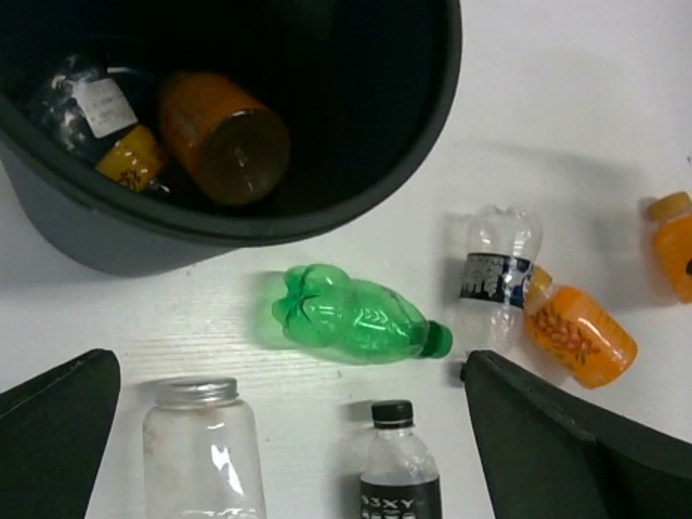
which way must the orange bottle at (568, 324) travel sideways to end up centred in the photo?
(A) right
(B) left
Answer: (B) left
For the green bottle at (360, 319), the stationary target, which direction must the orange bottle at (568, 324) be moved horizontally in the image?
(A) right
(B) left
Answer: (B) left
